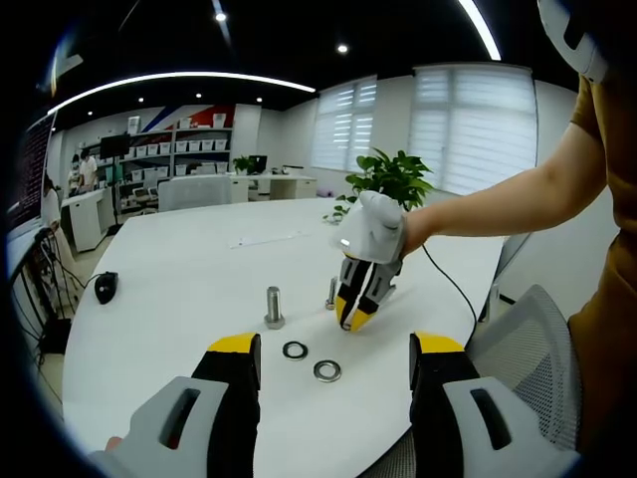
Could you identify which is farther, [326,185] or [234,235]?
[326,185]

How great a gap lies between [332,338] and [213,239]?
1.636 ft

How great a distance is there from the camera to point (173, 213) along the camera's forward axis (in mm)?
821

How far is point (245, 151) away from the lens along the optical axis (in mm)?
4381

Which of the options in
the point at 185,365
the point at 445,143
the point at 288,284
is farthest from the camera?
the point at 445,143

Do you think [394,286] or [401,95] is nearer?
[394,286]

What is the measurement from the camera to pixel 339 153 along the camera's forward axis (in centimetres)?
349.3

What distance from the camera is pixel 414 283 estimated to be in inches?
19.04

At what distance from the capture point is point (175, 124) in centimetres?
299.5

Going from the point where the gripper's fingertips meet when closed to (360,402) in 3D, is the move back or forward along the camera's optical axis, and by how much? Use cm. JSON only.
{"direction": "forward", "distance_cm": 8.1}

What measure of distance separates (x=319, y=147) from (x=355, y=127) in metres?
0.987

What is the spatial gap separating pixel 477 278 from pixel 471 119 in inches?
88.21

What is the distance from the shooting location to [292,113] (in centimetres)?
453.2

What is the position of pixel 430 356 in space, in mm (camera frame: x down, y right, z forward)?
(50, 45, 77)

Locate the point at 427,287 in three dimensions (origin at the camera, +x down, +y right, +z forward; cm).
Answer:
(10.8, 24.0, 47.0)

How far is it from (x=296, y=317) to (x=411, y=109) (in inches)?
116.84

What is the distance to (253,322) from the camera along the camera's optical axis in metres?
0.309

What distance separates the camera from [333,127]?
3.528m

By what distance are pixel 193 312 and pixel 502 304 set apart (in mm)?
2466

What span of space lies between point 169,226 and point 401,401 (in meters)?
0.893

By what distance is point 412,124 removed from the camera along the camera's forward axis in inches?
90.99

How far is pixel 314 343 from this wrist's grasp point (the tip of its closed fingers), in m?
0.195

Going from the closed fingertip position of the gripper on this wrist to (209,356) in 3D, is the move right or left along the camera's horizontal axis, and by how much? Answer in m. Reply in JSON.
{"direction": "left", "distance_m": 0.060}

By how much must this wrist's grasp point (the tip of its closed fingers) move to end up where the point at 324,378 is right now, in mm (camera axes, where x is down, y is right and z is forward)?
(113, -9, 111)

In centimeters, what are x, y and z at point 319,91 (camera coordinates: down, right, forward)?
(-322.5, -19.8, 362.4)

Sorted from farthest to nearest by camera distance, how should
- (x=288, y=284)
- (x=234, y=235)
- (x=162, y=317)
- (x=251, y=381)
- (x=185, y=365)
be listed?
(x=234, y=235) > (x=288, y=284) > (x=162, y=317) > (x=185, y=365) > (x=251, y=381)

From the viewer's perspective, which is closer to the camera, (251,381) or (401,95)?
(251,381)
